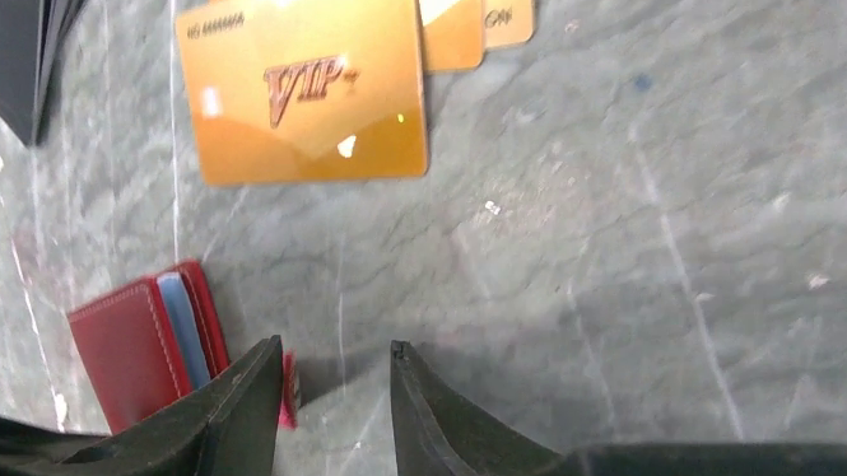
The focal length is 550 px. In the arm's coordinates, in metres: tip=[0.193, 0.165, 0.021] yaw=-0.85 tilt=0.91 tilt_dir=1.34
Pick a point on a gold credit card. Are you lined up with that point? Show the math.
Gold credit card: pixel (298, 51)
Spot straight below the gripper: (364, 339)
Error right in the image ≈ -0.018 m
Error up in the image ≈ 0.080 m
Image right, in the arm's axes = (cos(yaw), sin(yaw)) = (cos(-0.85), sin(-0.85)) = (0.660, -0.751)
Image up, in the arm's axes = (-sin(yaw), cos(yaw)) = (0.751, 0.660)
Move = error right × image right + error up × image up = -0.018 × (0.660, -0.751) + 0.080 × (0.751, 0.660) = (0.048, 0.066) m
Goal = tip + move = (0.193, 0.165) + (0.048, 0.066) = (0.241, 0.231) m
Length of the move = √(0.048² + 0.066²) = 0.082 m
Lined up (within 0.02 m)? 0.082 ≥ 0.02, so no
